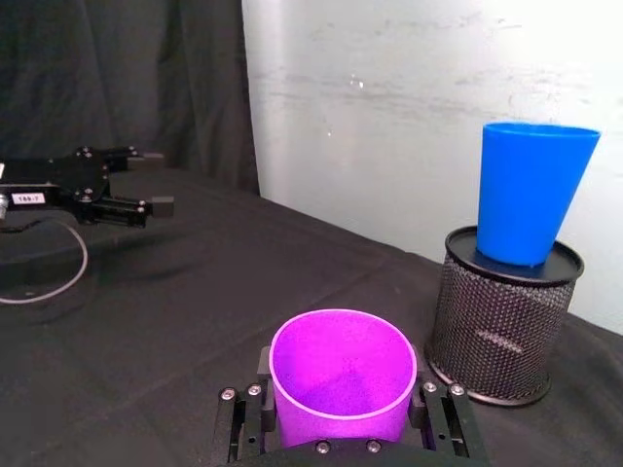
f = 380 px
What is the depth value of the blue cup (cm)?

21.8 centimetres.

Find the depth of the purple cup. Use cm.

16.5 centimetres.

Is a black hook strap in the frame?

Nope.

